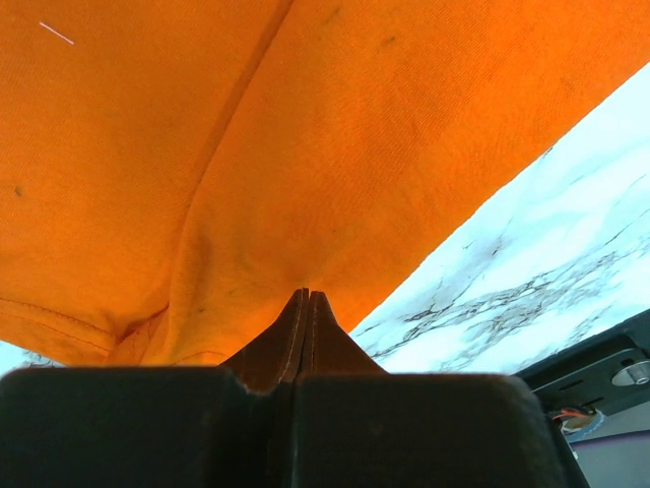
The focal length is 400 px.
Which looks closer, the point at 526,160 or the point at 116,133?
the point at 116,133

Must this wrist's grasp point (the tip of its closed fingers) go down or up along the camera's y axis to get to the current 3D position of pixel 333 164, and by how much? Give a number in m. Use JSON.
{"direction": "up", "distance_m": 0.046}

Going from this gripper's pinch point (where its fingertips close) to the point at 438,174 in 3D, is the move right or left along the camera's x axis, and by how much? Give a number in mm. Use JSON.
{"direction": "right", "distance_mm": 44}

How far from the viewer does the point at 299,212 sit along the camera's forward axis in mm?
139

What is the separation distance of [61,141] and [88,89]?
0.066 ft

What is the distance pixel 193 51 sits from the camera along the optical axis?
0.336ft

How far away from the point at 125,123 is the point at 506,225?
14.1cm

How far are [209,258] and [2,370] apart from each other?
13.3cm

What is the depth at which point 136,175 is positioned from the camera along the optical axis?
4.96 inches

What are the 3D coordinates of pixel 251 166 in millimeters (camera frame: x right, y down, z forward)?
(-24, -26, 126)

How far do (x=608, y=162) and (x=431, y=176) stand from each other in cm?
6.9

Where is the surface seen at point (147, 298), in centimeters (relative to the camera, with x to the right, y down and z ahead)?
(-7.4, 2.0, 16.2)

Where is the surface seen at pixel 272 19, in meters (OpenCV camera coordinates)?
(-0.014, -0.058, 0.100)

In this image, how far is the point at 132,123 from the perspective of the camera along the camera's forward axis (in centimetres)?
11.5

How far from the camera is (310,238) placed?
0.147 metres

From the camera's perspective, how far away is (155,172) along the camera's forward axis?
0.414 ft

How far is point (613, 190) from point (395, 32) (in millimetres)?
112

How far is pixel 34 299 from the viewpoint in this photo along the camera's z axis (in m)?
0.157

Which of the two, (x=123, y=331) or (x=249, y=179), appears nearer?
(x=249, y=179)

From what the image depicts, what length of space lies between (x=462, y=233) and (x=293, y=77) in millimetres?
92

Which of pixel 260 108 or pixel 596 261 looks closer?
pixel 260 108

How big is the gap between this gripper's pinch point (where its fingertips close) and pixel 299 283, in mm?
13

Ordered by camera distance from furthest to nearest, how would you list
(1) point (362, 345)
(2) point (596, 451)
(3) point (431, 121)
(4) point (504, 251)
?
(2) point (596, 451) > (1) point (362, 345) > (4) point (504, 251) > (3) point (431, 121)

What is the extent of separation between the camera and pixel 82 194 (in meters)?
0.128

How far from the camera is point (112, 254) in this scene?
14.6cm

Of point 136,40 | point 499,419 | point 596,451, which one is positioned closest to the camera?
point 499,419

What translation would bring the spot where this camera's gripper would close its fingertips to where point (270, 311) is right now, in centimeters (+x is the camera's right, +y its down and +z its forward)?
(-1.8, 0.8, 1.9)
